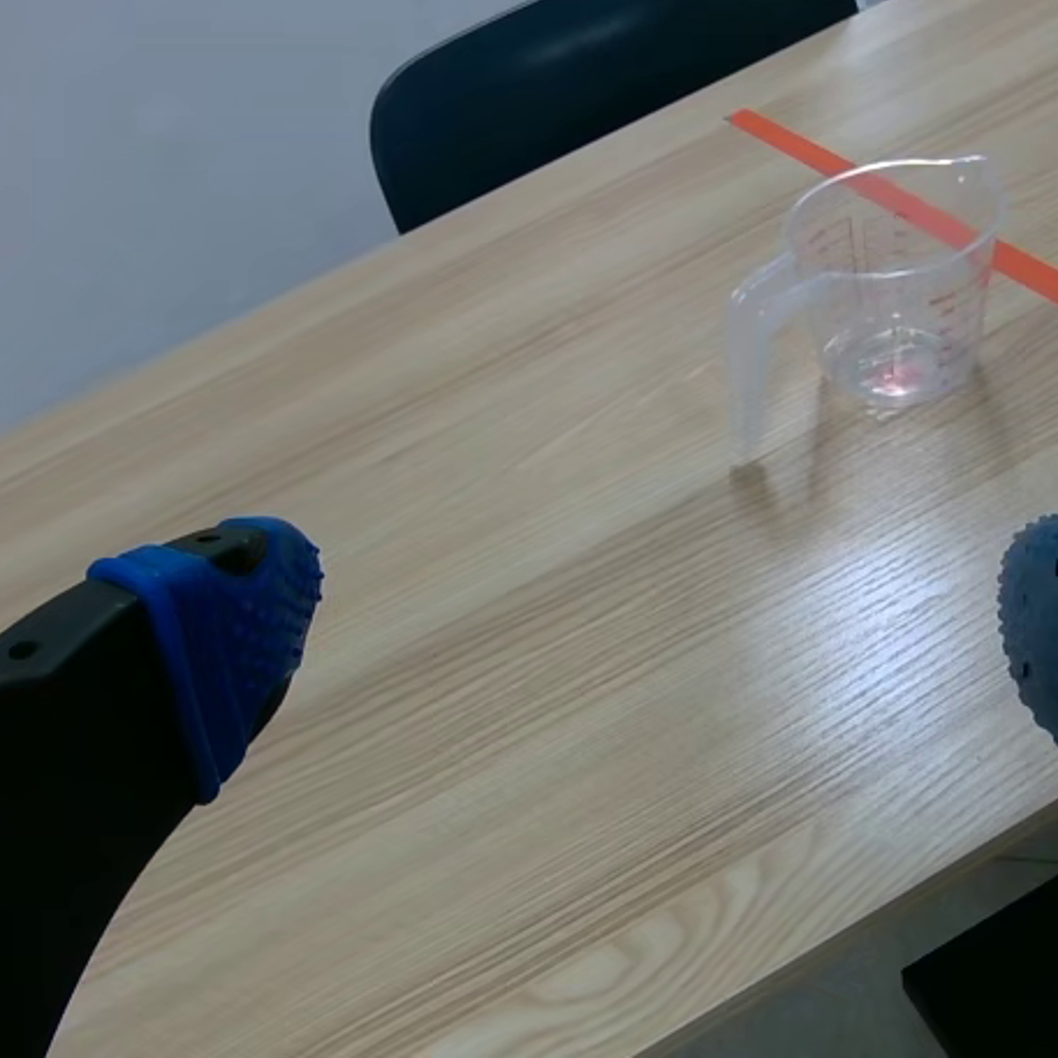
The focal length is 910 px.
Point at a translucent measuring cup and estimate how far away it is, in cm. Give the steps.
Position in the image: (887, 292)
Opposite edges: (729, 338), (991, 252)
Size in pixels = √((991 − 729)² + (338 − 252)²) = 276 px
Real size ≈ 11.1 cm
Distance from the camera = focal length × real size / size in pixels = 910 × 11.1 / 276 = 36.6 cm
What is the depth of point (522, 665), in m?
0.390
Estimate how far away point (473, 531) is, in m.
0.456
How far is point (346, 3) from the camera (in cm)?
112.6
